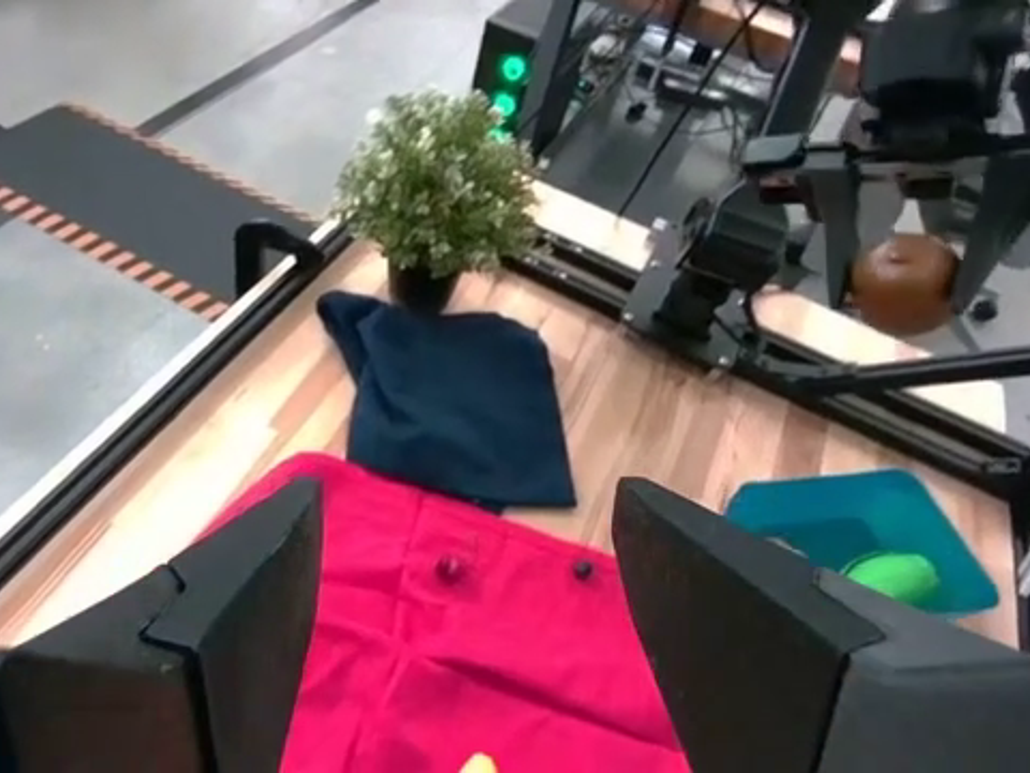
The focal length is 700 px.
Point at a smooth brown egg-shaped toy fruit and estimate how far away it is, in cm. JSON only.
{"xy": [902, 269], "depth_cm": 35.9}
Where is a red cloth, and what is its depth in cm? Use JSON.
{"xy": [479, 653], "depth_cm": 50.3}
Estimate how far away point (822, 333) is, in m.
0.794
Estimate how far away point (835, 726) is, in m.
0.060
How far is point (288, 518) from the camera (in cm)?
8.8
